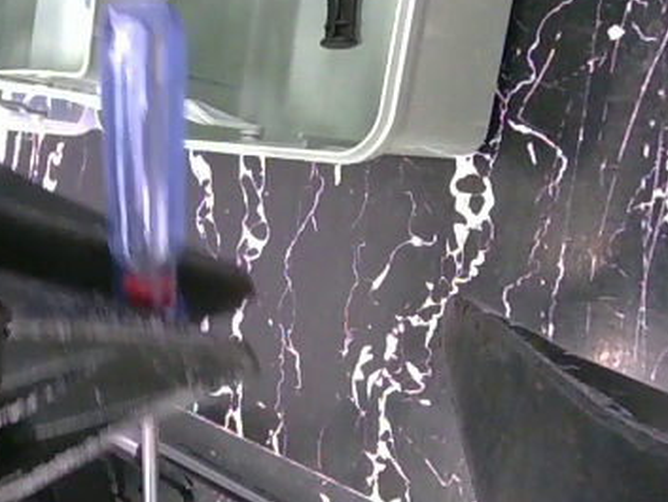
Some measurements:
I want to know how far the spot at <140, 150> is from the camera.
About 15.8 cm
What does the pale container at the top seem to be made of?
Probably plastic
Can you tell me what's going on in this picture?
A blurry tool with a clear bluish handle, a red band and a metal shaft is by a dark gripper's jaws, above a black marble-patterned surface with a pale bin on it.
The spot at pixel <226, 17>: less than 70 cm from camera? (yes/no)
Yes
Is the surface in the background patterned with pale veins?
Yes, it is
